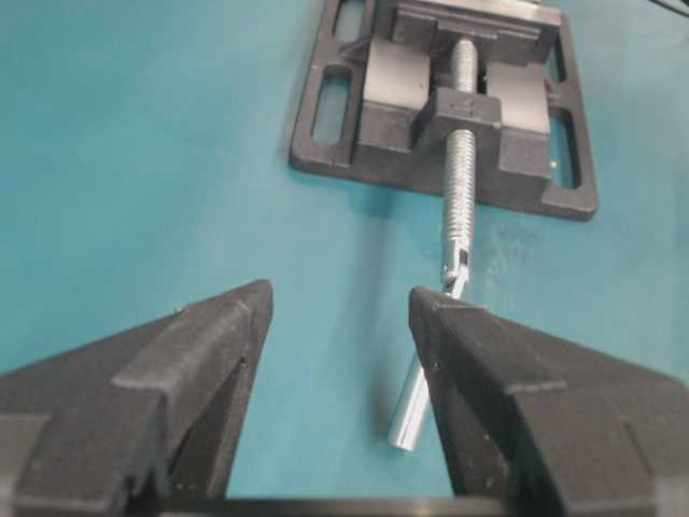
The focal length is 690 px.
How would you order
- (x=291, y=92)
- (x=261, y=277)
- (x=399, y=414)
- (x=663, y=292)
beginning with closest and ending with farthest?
1. (x=399, y=414)
2. (x=261, y=277)
3. (x=663, y=292)
4. (x=291, y=92)

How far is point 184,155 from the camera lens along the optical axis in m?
0.340

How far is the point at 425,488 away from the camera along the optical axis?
0.259m

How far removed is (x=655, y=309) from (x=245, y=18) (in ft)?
0.916

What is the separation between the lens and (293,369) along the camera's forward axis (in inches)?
11.00

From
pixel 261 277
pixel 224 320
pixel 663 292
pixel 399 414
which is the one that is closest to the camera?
pixel 224 320

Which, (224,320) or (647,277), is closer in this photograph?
(224,320)

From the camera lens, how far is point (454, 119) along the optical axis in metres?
0.313

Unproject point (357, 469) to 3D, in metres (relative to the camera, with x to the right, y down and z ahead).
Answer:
(0.010, 0.081, 0.259)

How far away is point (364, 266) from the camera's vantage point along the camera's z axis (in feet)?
1.035

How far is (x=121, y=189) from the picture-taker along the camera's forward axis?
1.057ft

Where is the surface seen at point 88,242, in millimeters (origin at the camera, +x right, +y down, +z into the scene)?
(-107, -5, 302)

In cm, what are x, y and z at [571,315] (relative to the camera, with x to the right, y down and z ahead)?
(11.0, 2.8, 31.6)

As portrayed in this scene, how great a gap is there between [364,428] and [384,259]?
0.276ft

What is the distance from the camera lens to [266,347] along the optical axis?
28.4cm

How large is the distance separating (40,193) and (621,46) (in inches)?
14.60

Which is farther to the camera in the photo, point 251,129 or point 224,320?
point 251,129

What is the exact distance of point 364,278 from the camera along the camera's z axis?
1.023 ft

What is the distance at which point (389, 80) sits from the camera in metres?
0.358

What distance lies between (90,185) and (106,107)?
2.12 inches

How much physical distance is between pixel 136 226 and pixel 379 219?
0.114 m

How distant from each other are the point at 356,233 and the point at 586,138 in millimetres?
152

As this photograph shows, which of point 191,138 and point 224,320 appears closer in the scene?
point 224,320
